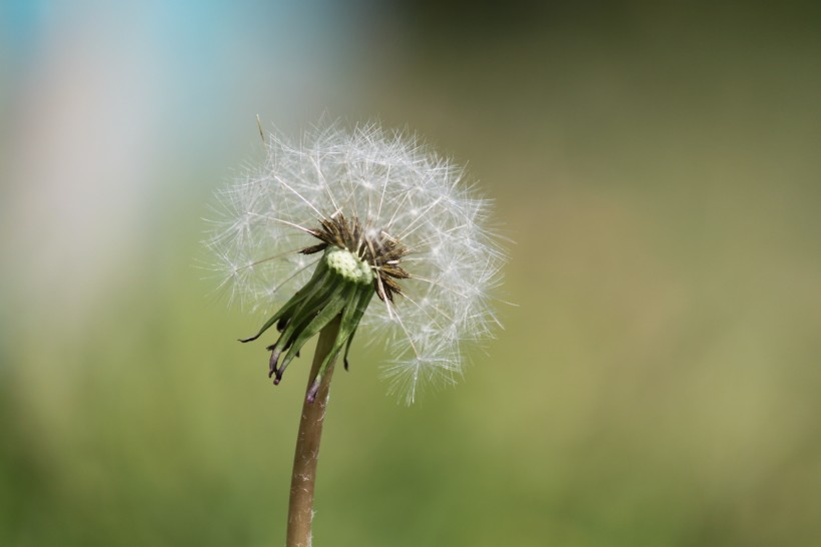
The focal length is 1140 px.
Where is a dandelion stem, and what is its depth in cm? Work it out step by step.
Location: (309, 444)
Edges: (293, 546), (337, 316)
Span in the image = √((337 - 293)² + (546 - 316)²) = 234 px
True span ≈ 3.1 cm
Distance = focal length × true span / span in the image = 1140 × 3.1 / 234 = 15.1 cm
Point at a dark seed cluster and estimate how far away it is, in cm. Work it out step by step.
Location: (364, 250)
Edges: (319, 220), (406, 278)
Span in the image = √((406 - 319)² + (278 - 220)²) = 105 px
True span ≈ 1.4 cm
Distance = focal length × true span / span in the image = 1140 × 1.4 / 105 = 15.2 cm
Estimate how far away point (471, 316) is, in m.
0.180
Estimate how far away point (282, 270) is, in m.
0.196
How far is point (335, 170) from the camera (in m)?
0.182
